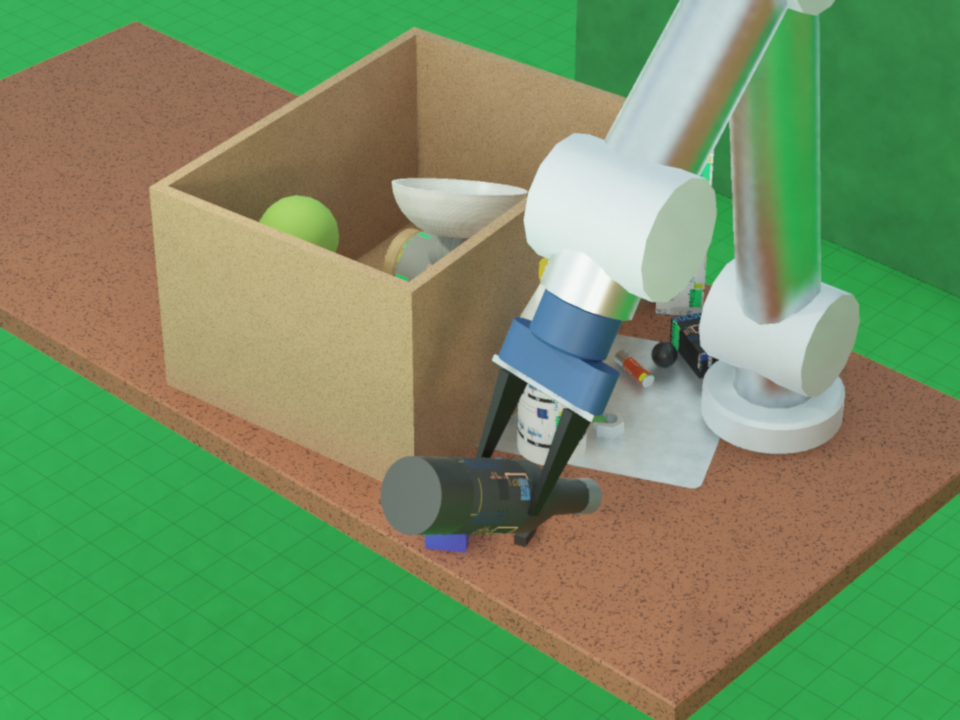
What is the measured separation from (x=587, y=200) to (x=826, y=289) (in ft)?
1.405

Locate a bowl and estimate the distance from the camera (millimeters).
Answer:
(454,207), 2174 millimeters

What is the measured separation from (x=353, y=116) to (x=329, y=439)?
0.373m

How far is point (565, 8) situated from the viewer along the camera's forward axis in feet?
14.312

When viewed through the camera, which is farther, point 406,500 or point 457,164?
point 457,164

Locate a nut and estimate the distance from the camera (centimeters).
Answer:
(610, 425), 218.2 centimeters

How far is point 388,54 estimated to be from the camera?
7.740ft

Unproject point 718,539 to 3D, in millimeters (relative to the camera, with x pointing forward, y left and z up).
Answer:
(2066, -211, -159)

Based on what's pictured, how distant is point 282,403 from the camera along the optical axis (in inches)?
85.29

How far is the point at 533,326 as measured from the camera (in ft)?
5.961

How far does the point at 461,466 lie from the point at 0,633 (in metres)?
1.296

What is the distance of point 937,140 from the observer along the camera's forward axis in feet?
11.315

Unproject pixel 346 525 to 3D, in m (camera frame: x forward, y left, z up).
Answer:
(2.108, 0.120, -0.149)

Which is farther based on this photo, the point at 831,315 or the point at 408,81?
the point at 408,81

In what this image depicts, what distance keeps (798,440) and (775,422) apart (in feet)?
0.094

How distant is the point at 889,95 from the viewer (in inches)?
136.78

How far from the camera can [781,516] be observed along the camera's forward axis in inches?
82.41

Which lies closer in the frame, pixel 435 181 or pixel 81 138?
pixel 435 181

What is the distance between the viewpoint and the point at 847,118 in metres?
3.548
